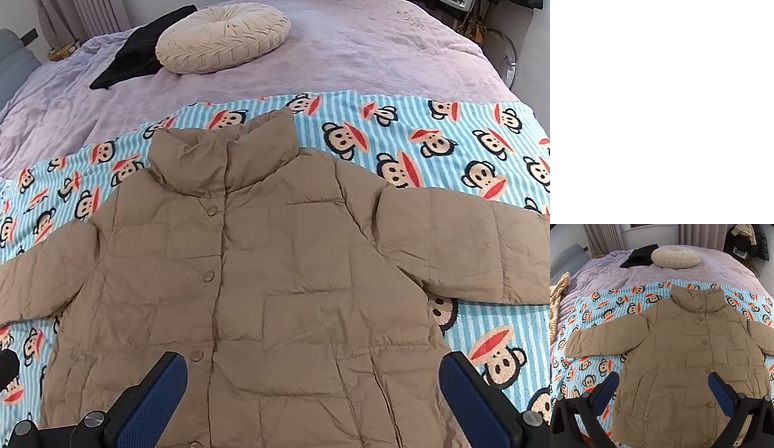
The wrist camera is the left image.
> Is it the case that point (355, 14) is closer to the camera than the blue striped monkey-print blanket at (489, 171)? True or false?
False
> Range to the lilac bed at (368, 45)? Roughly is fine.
Approximately 698 mm
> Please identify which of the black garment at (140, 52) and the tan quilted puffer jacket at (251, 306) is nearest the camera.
The tan quilted puffer jacket
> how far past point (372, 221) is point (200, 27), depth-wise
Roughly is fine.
Approximately 274 mm
